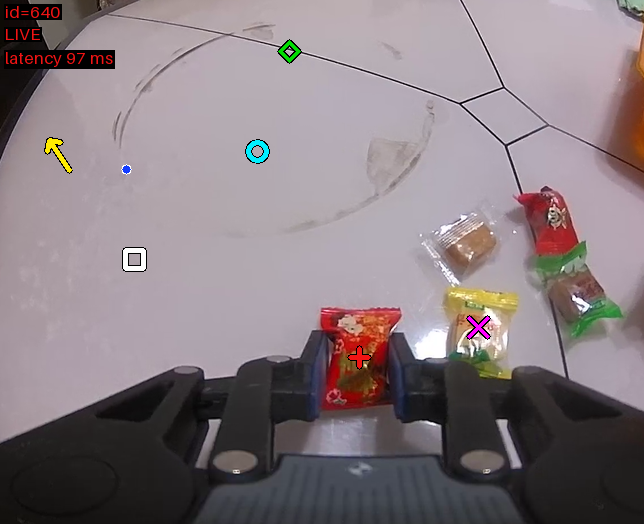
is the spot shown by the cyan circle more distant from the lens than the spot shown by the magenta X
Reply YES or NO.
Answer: YES
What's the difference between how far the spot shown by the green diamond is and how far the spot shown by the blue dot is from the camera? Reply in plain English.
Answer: Depth difference is 2.0 inches.
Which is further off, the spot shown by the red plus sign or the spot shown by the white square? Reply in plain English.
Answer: The spot shown by the white square, it's more distant.
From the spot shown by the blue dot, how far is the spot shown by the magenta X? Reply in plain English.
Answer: Approximately 8.6 inches.
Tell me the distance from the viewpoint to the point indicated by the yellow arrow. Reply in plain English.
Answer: 10.4 inches or so.
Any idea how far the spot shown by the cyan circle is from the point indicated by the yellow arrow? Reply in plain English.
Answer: That's roughly 6.9 inches.
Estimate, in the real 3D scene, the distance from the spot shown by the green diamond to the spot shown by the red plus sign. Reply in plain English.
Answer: I'd say 9.5 inches.
